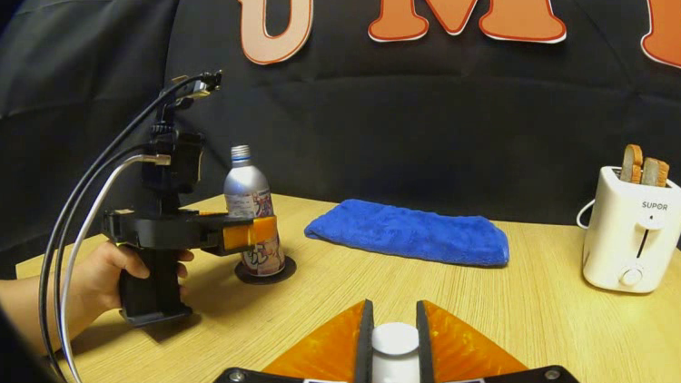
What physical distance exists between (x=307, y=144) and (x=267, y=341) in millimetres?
553

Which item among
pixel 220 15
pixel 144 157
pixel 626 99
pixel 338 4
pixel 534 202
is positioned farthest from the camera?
pixel 220 15

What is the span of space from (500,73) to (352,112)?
0.331 m

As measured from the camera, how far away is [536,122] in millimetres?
423

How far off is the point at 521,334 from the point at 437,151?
42.2cm

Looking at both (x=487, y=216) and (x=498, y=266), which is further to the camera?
(x=487, y=216)

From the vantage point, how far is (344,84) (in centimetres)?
61.4

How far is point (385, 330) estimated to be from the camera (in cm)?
12.5

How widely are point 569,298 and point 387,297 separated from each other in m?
0.253

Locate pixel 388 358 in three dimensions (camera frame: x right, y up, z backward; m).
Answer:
(0.017, -0.084, -0.108)

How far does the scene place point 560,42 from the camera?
1.080ft

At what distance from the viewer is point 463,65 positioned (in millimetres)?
459

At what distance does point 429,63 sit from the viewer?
1.617 feet

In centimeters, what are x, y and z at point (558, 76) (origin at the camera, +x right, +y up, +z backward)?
(37.1, 22.9, -36.2)

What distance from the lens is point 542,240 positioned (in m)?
0.449

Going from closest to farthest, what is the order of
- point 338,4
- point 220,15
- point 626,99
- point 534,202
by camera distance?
point 626,99 → point 534,202 → point 338,4 → point 220,15

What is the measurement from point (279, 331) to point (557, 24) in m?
0.677

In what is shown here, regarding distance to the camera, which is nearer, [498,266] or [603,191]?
[603,191]

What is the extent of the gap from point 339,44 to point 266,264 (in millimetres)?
534

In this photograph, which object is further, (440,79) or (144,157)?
(440,79)

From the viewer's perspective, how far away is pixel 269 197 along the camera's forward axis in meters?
0.400

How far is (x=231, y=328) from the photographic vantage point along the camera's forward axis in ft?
0.986

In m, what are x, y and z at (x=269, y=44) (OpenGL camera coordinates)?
(-0.216, 0.452, -0.693)
